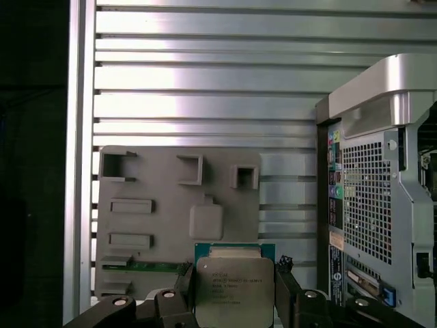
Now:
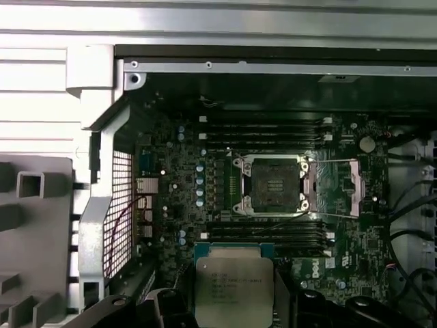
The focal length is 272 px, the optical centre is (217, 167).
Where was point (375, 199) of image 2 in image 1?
out of view
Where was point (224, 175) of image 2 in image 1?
hidden
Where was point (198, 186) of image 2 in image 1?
hidden
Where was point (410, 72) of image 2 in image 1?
out of view
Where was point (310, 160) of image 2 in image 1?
out of view
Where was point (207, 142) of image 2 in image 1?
hidden
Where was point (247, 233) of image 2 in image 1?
hidden
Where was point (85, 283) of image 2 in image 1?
[418, 254]
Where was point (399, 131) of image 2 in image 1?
out of view
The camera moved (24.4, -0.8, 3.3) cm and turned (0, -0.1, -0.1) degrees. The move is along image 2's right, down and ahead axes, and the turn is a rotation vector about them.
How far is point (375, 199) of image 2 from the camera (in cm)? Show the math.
Same point in image 1: out of view, so can't triangulate
Estimated depth ≈ 32.2 cm
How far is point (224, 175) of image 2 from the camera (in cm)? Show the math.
Same point in image 1: hidden, so can't triangulate
Estimated depth ≈ 33.0 cm
